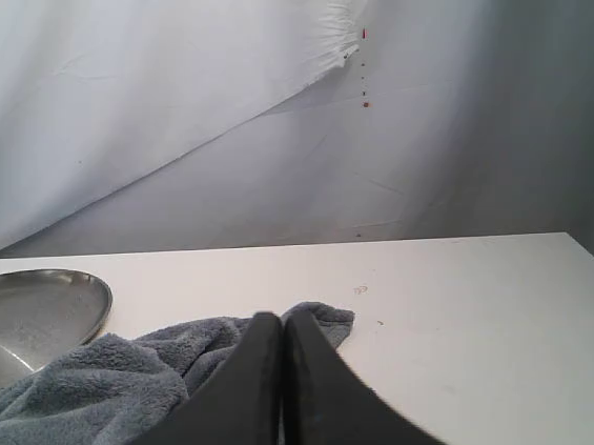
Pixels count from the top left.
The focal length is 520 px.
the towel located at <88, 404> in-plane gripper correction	111 millimeters left / 131 millimeters down
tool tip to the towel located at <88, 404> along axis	156 millimeters
